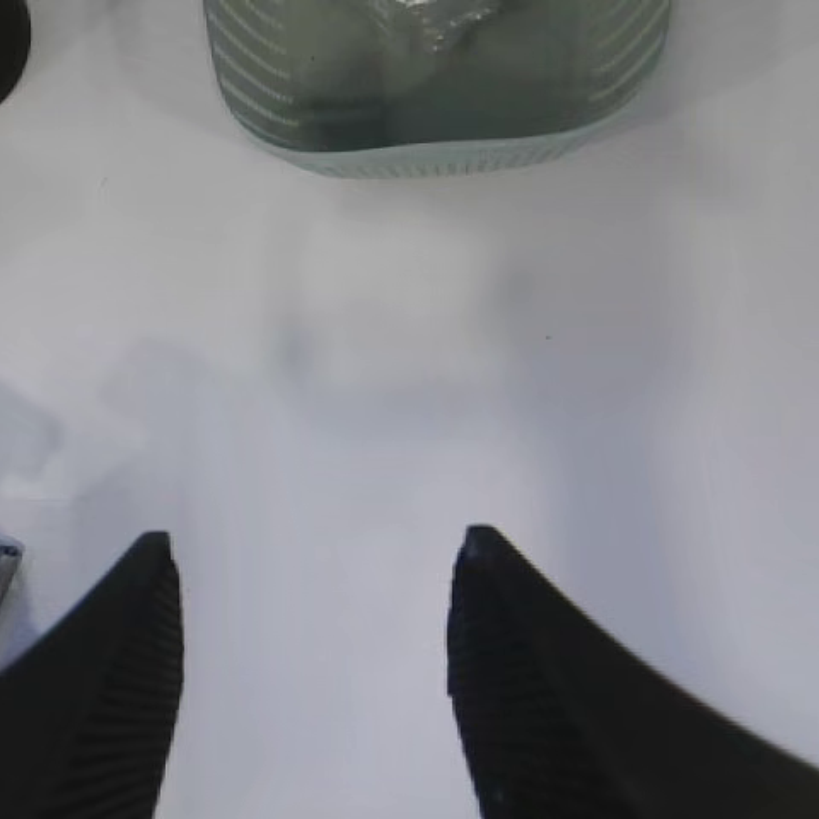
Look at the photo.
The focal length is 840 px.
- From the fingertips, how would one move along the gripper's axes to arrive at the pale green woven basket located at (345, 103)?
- I'd say 0.8 inches right, 1.2 inches up and 11.1 inches forward.
